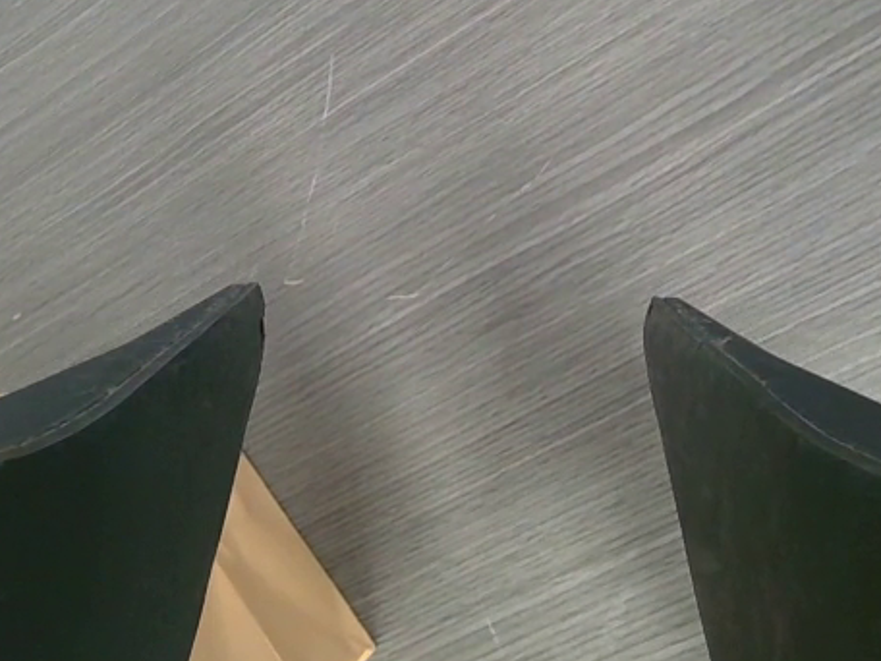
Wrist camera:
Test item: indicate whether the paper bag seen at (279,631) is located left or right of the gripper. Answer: left
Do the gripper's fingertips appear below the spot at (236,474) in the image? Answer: no
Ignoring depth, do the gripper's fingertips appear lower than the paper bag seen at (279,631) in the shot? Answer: no
